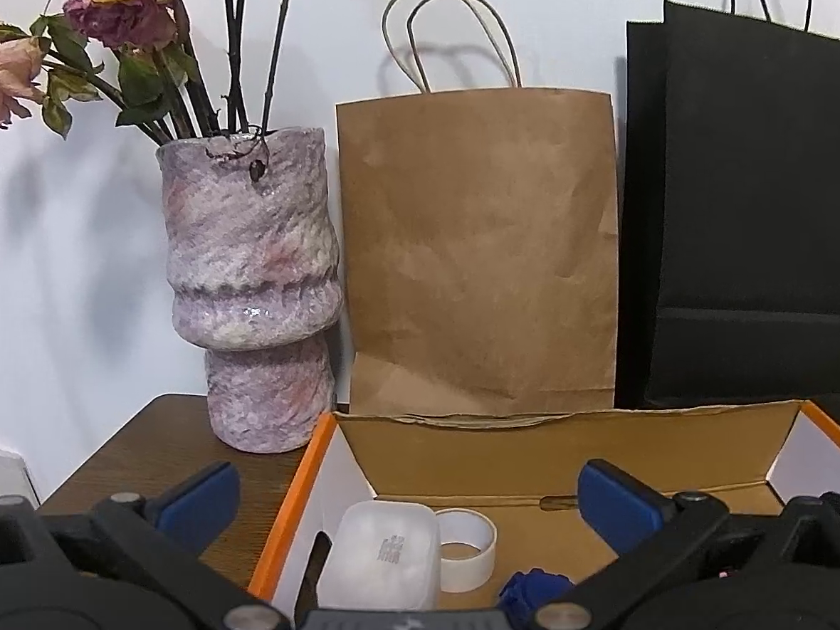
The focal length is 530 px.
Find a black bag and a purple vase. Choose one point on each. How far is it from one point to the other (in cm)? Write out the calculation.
Black bag: at (777, 215), depth ≈ 28.0 cm
Purple vase: at (250, 293), depth ≈ 34.1 cm
Gap in the image plane ≈ 34.9 cm
Depth gap = 34.1 − 28.0 = 6.1 cm
Total distance = √(gap in the image plane² + depth gap²) = √(34.9² + 6.1²) = 35.4 cm
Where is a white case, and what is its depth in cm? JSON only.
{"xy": [381, 553], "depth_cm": 18.9}
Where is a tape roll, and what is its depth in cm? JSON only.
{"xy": [469, 537], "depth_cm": 27.9}
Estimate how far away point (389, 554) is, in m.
0.189
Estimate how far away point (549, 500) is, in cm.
33.0
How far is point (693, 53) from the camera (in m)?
0.260
